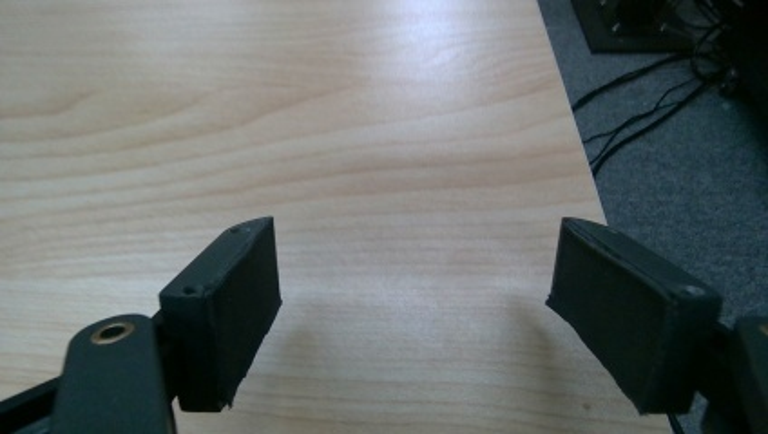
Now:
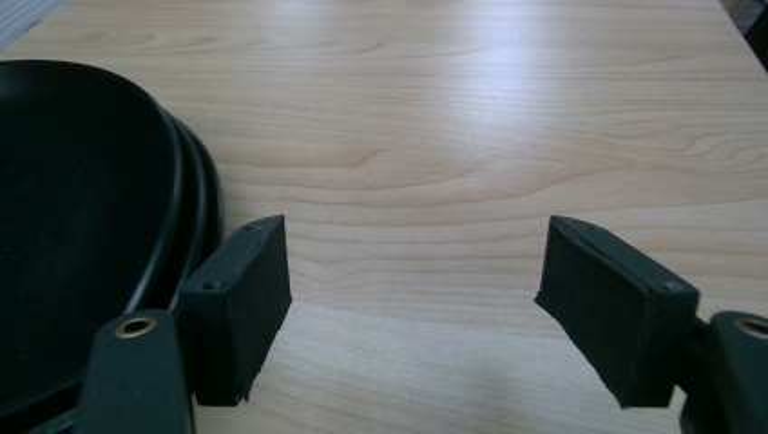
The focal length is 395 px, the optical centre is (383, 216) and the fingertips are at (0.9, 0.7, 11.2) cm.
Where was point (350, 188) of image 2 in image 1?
[42, 138]
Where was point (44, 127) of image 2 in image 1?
out of view
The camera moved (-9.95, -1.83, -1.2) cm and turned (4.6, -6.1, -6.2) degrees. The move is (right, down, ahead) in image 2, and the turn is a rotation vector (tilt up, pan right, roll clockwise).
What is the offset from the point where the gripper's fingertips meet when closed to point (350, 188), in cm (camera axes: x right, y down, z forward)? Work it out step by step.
In image 1: (42, 138)
Lens distortion: small
Without the rotation = (42, 138) rotated by (-4.6, 6.1, 6.2) degrees = (121, 144)
Disparity in x = 121 - 350 = -229 px
Pixels from centre = 121 - 383 = -262 px
Depth = (focal length · move right - pixels from centre · move ahead) / disparity = (395 · (-9.95) - (-262) · (-1.2)) / (-229) = (-3930.25 - 314.4) / (-229) = -4244.65 / (-229) = 18.5 cm
Right of the camera = (x - centre x) · depth / focal length = (350 - 383) · 18.5 / 395 = -1.5 cm
Down from the camera = (y - centre y) · depth / focal length = (188 - 216) · 18.5 / 395 = -1.3 cm
Offset = (right, down, depth) - fingertips = (-1.5, -1.3, 18.5) - (0.9, 0.7, 11.2) = (-2.4, -2.0, 7.3) cm
Between the fingers? no
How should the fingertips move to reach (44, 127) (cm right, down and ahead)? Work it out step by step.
In image 1: out of view, so can't triangulate
Depth by eye ≈ 16.6 cm
Right of the camera ≈ -14.4 cm
Down from the camera ≈ -3.8 cm
Offset = (right, down, depth) - fingertips = (-14.4, -3.8, 16.6) - (0.9, 0.7, 11.2) = (-15.3, -4.5, 5.4) cm
Between the fingers? no
